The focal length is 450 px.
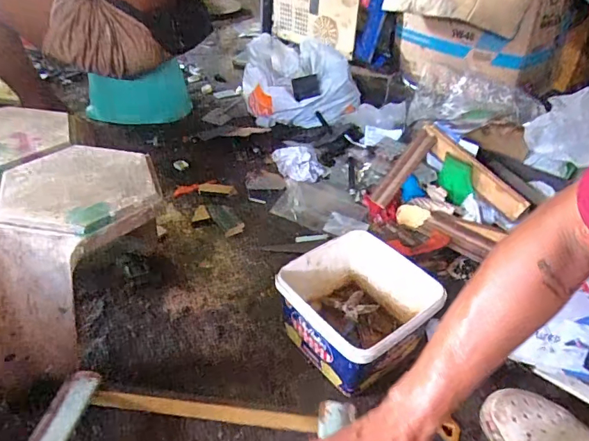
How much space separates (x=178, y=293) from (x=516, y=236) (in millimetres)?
553

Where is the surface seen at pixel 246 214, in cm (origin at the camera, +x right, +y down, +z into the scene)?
(-10.5, -1.3, 98.3)

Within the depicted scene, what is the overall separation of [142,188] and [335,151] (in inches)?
23.74

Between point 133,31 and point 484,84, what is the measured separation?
85.0cm

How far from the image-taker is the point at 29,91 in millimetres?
1308

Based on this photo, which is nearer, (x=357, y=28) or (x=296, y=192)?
(x=296, y=192)

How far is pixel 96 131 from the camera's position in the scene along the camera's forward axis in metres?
1.199

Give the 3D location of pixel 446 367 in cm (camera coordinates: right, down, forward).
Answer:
(14.9, 14.5, 43.9)

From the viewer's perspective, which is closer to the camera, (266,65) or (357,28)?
(266,65)

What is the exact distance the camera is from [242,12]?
7.603 ft

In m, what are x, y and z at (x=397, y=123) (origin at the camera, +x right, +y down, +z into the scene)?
(0.258, -0.242, 1.117)

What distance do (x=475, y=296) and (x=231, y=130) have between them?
3.263 feet

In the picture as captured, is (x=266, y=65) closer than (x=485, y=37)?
No

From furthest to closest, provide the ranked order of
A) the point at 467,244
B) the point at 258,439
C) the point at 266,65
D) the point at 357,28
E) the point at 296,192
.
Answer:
the point at 357,28
the point at 266,65
the point at 296,192
the point at 467,244
the point at 258,439

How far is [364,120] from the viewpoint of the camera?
115.9 centimetres

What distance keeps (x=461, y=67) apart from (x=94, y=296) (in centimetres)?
94.6

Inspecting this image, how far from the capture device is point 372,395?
2.106 ft

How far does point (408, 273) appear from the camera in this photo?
2.285ft

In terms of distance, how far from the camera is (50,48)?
105.1 cm

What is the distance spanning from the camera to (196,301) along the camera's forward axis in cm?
77.0

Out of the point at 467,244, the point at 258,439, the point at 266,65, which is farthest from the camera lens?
the point at 266,65

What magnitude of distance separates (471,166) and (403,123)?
0.296 m

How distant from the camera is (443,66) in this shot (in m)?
1.080
